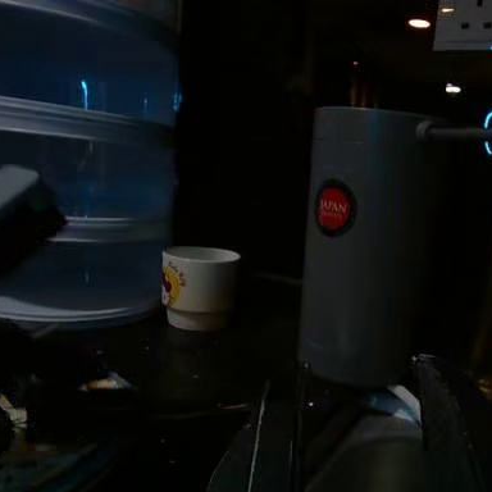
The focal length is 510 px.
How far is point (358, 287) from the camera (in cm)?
44.3
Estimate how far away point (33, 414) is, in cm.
26.8
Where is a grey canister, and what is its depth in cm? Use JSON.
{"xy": [376, 185], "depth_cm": 40.8}
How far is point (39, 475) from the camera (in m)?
0.258
